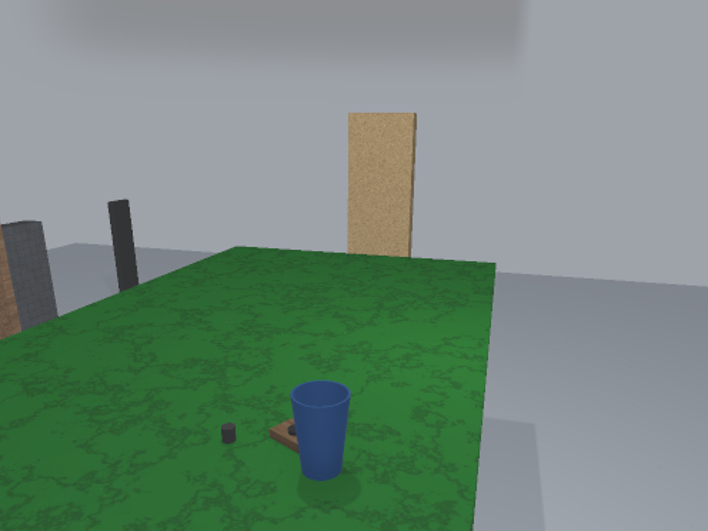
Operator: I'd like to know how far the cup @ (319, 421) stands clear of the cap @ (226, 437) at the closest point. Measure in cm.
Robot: ~11.5 centimetres
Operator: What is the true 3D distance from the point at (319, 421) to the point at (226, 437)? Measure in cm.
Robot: ~18.8 centimetres
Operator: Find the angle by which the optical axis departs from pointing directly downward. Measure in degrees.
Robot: ~77 deg
